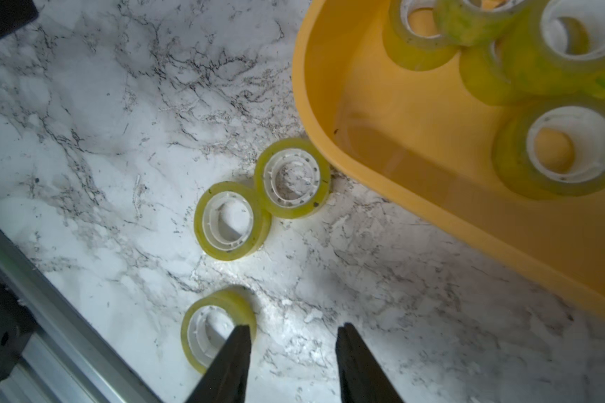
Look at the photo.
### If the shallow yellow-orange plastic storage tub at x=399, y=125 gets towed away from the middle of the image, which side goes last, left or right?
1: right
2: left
2

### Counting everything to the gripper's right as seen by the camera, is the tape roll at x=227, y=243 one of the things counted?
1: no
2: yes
1

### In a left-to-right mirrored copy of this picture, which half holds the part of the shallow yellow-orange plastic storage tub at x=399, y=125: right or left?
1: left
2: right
1

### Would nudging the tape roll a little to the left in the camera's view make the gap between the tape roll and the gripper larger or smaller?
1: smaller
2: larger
2

